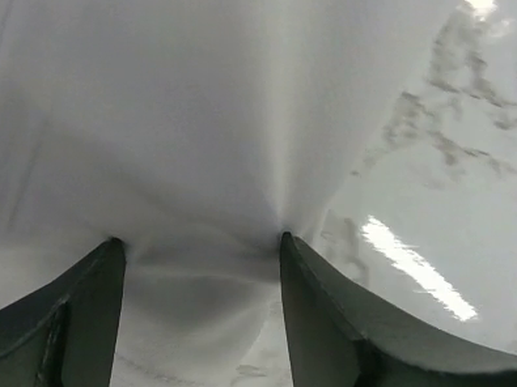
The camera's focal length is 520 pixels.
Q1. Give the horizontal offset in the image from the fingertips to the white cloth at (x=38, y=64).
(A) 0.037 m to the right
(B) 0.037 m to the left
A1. B

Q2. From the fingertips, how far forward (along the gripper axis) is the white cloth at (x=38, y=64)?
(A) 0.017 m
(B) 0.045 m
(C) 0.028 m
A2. A

